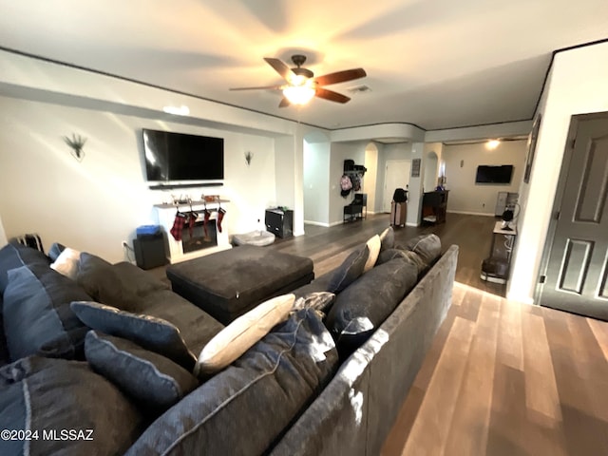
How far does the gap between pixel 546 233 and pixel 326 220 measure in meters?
4.72

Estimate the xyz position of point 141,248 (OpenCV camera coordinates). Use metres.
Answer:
(-2.37, 0.30, 3.82)

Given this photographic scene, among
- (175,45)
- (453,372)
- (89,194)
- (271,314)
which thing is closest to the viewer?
(271,314)

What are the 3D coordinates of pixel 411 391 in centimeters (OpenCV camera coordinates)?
(71, 108, 174)

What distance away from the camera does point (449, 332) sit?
236 centimetres

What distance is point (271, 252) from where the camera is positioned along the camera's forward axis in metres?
2.99

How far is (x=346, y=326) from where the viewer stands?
1.18m

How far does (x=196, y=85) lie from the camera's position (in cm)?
332

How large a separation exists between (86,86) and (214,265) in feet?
8.05

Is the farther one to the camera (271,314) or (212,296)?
(212,296)

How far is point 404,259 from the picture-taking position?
5.96ft

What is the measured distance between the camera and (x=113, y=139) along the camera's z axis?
369 cm

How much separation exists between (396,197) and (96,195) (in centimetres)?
608

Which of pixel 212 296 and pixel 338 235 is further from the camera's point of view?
pixel 338 235

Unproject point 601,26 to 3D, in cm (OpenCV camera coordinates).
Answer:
(230, -156, 203)

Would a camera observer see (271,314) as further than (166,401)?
Yes

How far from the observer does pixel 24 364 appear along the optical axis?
0.73 m

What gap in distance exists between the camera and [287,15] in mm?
1920

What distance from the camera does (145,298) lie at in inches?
77.7

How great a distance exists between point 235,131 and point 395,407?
4976 millimetres

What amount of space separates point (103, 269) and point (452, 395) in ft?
7.97

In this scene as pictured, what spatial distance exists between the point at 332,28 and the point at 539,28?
5.38 ft

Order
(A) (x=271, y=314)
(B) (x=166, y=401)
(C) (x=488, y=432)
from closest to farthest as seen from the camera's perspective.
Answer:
(B) (x=166, y=401)
(A) (x=271, y=314)
(C) (x=488, y=432)
